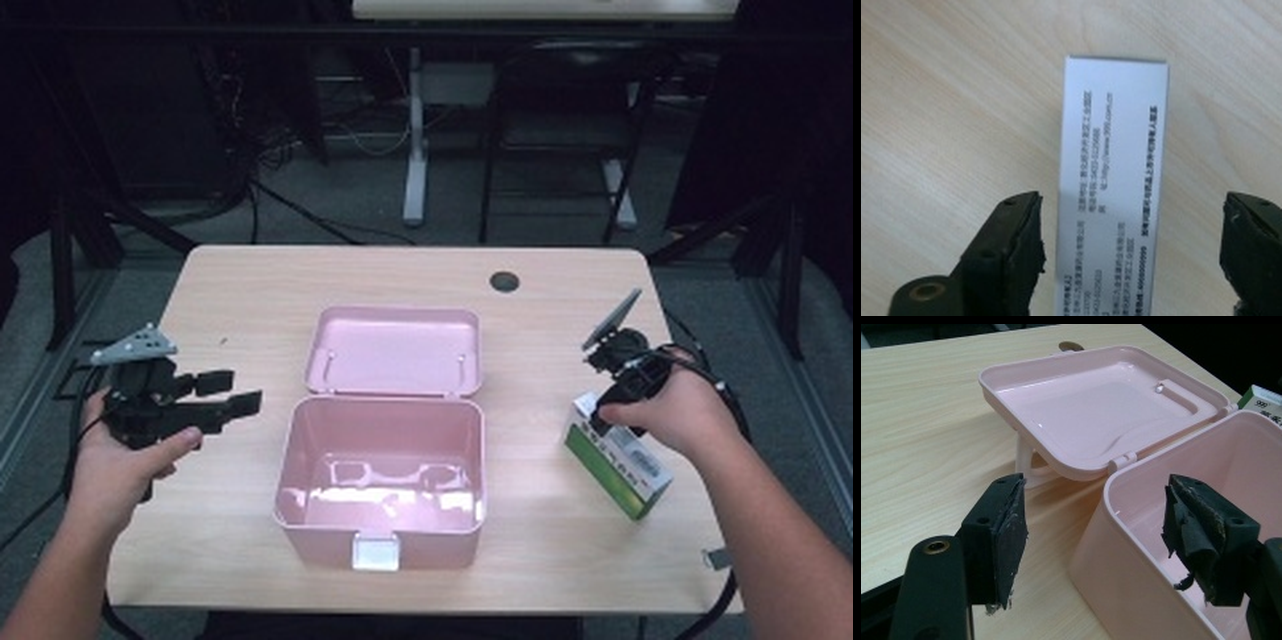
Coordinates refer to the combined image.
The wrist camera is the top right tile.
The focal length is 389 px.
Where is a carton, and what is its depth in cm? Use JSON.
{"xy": [1113, 161], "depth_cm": 10.5}
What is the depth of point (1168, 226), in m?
0.206
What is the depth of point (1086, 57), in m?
0.103
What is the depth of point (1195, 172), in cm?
20.3
